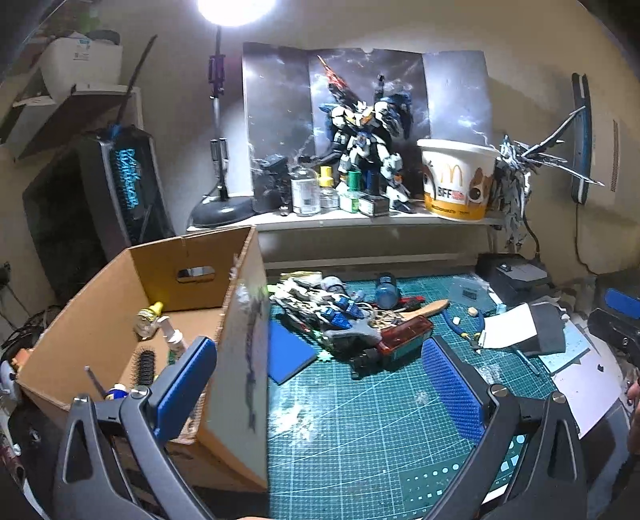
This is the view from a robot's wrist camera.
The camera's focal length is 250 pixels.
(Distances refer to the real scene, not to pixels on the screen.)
The segment joining pixel column 128, row 195 and pixel column 503, row 315 has a length of 73.5 cm.
Pixel column 129, row 149 lies at roughly 35.1 cm from the camera.
Pixel column 513, row 348 appears at a camera distance of 29.3 cm.
The depth of pixel column 260, row 136 minus the depth of pixel column 165, row 324 comes out to 17.7 cm.
Along the camera's viewing axis, pixel column 503, row 315 is 33.8 cm out.
The range from the camera to pixel column 128, row 195 is 36.8 cm.
The camera is separated from pixel column 125, row 262 by 35.7 cm.
